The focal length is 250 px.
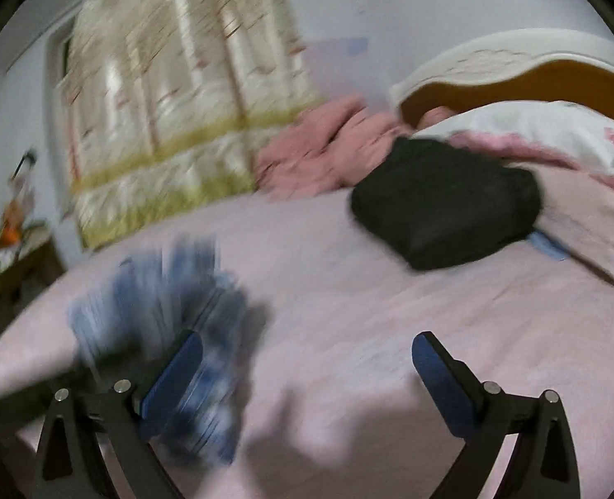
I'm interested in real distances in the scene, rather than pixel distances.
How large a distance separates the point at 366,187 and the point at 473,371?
0.35 metres

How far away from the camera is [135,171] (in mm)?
1114

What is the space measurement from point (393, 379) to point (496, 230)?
246 millimetres

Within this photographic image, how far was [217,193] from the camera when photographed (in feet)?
4.14

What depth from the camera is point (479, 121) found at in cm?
33.6

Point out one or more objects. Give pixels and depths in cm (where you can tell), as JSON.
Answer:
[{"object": "folded black garment", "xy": [442, 203], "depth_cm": 29.4}, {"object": "pillow", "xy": [554, 128]}]

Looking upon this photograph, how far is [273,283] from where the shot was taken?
1.216 feet

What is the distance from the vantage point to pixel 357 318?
9.99 inches

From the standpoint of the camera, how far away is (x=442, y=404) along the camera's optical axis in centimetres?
7.1

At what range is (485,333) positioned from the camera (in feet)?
0.58

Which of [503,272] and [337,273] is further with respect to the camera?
[337,273]

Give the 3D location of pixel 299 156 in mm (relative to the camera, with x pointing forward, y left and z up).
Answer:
(1005, 29, 387)

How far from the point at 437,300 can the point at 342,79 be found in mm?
1373

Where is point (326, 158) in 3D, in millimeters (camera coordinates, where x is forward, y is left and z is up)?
(924, -74, 346)

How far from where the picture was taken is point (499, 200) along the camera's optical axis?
0.853ft

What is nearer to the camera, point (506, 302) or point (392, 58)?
point (506, 302)

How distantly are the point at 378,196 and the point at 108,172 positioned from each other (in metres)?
1.40

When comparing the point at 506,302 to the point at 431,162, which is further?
the point at 431,162
